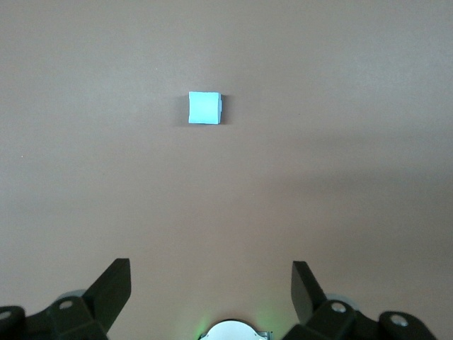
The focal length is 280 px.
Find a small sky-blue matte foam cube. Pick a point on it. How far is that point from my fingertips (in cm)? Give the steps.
Where the fingertips would meet: at (211, 276), depth ≈ 16.4 cm
Small sky-blue matte foam cube: at (205, 104), depth ≈ 53.9 cm
Forward = object depth − fingertip depth = 53.9 − 16.4 = 37.5 cm
Right of the fingertips ≈ -3.5 cm
Down from the fingertips ≈ -19.7 cm
Distance = √(forward² + right² + down²) = √(37.5² + (-3.5)² + (-19.7)²) = 42.5 cm
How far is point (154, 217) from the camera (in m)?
0.661
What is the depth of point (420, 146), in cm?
59.7
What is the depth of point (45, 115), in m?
0.617
